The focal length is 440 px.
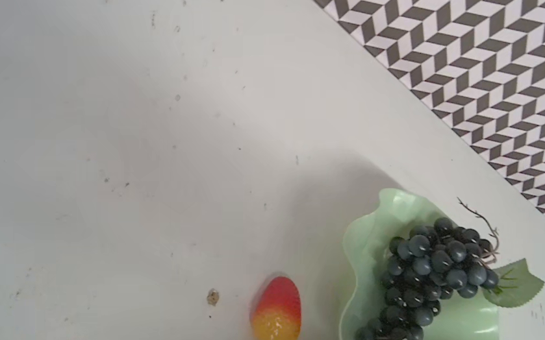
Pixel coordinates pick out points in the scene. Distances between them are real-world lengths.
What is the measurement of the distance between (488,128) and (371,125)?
0.779ft

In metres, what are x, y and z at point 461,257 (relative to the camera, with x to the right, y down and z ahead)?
(0.165, 0.072, 0.393)

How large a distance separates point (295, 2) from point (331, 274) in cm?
30.1

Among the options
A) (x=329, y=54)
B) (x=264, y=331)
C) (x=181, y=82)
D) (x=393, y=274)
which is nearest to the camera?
(x=264, y=331)

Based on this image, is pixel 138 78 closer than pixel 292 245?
Yes

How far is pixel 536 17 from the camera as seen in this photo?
1.745 ft

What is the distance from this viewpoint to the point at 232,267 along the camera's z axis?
35.3 cm

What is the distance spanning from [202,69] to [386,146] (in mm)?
256

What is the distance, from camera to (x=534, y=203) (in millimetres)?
767

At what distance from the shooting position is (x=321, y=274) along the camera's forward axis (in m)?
0.41

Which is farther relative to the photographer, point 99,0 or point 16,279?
point 99,0

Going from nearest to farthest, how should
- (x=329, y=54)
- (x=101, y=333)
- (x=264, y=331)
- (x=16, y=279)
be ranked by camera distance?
(x=16, y=279) → (x=101, y=333) → (x=264, y=331) → (x=329, y=54)

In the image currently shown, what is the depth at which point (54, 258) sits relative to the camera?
0.27 metres

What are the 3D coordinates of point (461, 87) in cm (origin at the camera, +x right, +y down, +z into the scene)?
(26.1, -10.7, 62.3)

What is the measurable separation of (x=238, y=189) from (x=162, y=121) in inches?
3.33

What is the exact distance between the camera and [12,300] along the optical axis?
0.827 feet

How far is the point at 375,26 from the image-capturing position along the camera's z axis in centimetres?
57.3

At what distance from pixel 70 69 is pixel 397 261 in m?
0.32

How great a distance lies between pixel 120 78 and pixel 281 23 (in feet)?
0.71

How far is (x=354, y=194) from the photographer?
475 millimetres

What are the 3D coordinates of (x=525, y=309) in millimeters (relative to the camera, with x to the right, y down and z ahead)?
(348, 181, 623)

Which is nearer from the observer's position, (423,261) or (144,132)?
(144,132)

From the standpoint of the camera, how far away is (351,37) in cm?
57.0
